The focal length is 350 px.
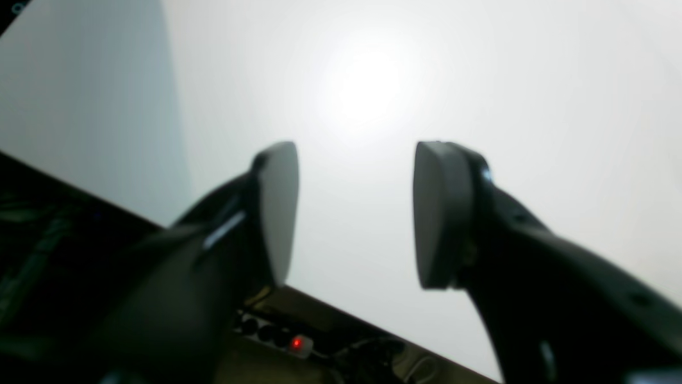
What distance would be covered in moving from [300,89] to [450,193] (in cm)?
20.5

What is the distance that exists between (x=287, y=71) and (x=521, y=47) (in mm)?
215

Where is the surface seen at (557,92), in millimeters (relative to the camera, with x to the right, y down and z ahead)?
(199, -91, 305)

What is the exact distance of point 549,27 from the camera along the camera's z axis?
0.32 m

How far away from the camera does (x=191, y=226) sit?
0.07m

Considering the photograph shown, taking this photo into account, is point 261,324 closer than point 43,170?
No

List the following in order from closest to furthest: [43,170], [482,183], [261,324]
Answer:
[482,183]
[43,170]
[261,324]

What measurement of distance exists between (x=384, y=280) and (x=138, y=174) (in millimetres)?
180

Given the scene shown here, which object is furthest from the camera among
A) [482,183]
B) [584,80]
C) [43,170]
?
[584,80]

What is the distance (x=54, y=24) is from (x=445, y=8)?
0.30 meters

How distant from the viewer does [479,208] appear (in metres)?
0.08

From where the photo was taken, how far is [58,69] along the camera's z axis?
23.5cm

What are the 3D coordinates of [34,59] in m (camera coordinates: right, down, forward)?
(-0.200, -0.086, 0.234)

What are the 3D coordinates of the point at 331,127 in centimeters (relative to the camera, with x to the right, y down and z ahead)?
(-0.7, -4.8, 26.2)

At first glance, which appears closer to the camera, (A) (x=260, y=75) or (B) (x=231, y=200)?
(B) (x=231, y=200)

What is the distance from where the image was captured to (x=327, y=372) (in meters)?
0.91

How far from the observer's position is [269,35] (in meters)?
0.27

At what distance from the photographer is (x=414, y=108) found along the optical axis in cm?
27.7

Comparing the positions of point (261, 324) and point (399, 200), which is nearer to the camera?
point (399, 200)

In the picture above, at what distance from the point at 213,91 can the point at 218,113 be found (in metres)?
0.02

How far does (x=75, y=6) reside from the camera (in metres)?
0.24

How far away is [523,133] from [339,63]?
16.7 cm

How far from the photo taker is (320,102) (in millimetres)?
264
